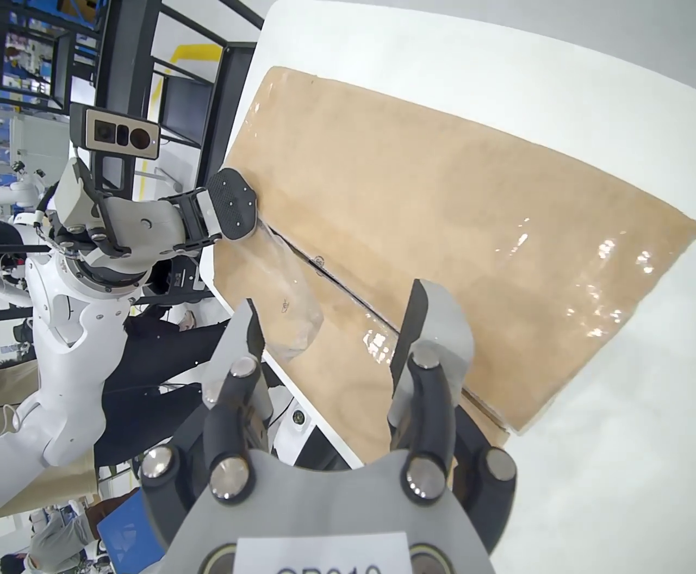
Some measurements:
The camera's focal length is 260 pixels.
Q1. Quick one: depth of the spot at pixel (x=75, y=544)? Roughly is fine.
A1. 154 centimetres

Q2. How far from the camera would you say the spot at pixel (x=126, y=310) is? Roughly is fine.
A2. 30 centimetres

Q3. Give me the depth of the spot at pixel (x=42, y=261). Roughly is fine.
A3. 24 centimetres

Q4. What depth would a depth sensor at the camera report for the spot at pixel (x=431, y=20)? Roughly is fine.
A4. 29 centimetres

